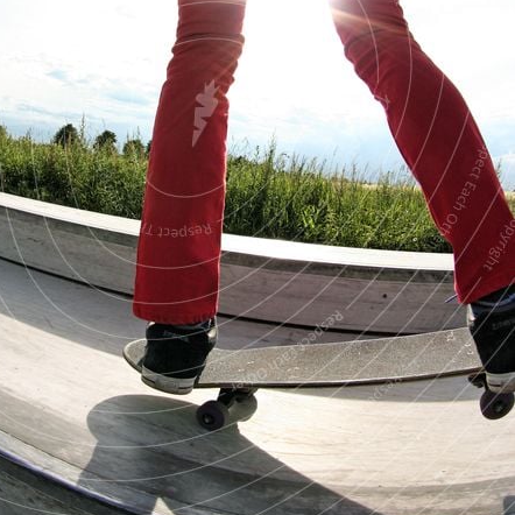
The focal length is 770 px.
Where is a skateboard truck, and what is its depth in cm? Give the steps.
Pixel: (227, 408)
Opposite edges: (198, 421), (254, 395)
Span in the image = sqrt((254 - 198)^2 + (421 - 395)^2) = 62 px
Physical span: about 10.9 cm
Distance = focal length * physical span / span in the image = 770 * 10.9 / 62 = 135.4 cm
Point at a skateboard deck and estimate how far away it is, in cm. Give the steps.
Pixel: (332, 369)
Opposite edges: (136, 369), (479, 362)
Span in the image = sqrt((479 - 136)^2 + (369 - 362)^2) = 343 px
Physical span: about 60.7 cm
Distance = focal length * physical span / span in the image = 770 * 60.7 / 343 = 136.3 cm
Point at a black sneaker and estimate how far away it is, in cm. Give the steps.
Pixel: (177, 354)
Opposite edges: (148, 385), (213, 317)
Span in the image = sqrt((213 - 148)^2 + (385 - 317)^2) = 94 px
Physical span: about 15.5 cm
Distance = focal length * physical span / span in the image = 770 * 15.5 / 94 = 127.0 cm
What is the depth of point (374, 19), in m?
1.267
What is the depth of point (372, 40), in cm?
125.9
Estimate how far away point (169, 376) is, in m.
1.279
